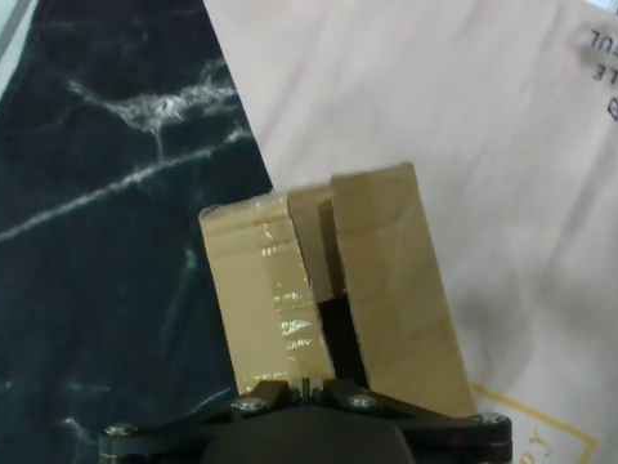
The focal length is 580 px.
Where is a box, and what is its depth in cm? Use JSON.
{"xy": [322, 255], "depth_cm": 28.2}
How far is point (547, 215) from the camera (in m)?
0.421
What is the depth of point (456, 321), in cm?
42.2
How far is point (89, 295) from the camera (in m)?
0.430
